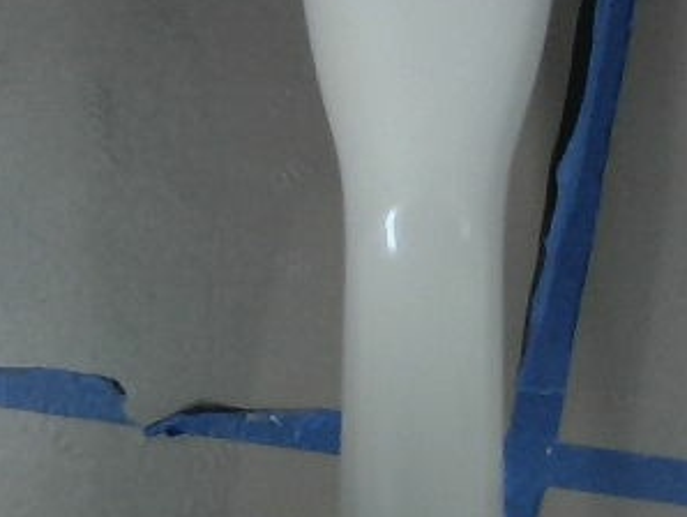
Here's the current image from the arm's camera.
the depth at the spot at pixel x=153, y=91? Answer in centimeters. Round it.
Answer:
Roughly 21 centimeters from the viewpoint.
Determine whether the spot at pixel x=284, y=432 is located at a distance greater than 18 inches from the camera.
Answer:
no
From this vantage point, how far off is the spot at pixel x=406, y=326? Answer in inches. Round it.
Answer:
It's 6 inches away.
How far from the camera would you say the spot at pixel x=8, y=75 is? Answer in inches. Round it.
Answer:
The camera is 8 inches from the spot at pixel x=8, y=75.
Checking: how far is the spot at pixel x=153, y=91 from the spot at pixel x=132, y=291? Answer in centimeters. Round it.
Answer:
Around 4 centimeters.
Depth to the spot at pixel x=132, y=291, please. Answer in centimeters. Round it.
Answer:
Approximately 21 centimeters.
